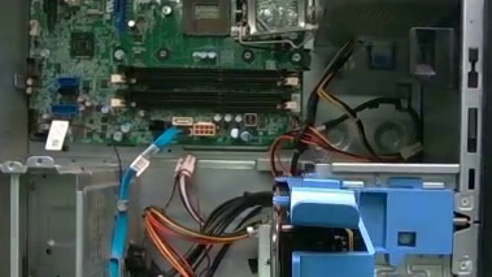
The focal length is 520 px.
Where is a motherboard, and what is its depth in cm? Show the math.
Position in the image: (140, 51)
Edge pixels: (31, 4), (296, 12)
Apparent span = √((296 − 31)² + (12 − 4)²) = 265 px
Physical span ≈ 23.5 cm
Depth = focal length × physical span / apparent span = 520 × 23.5 / 265 = 46.1 cm
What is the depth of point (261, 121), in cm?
45.5
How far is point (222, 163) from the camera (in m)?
0.47
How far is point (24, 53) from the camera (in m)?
0.45
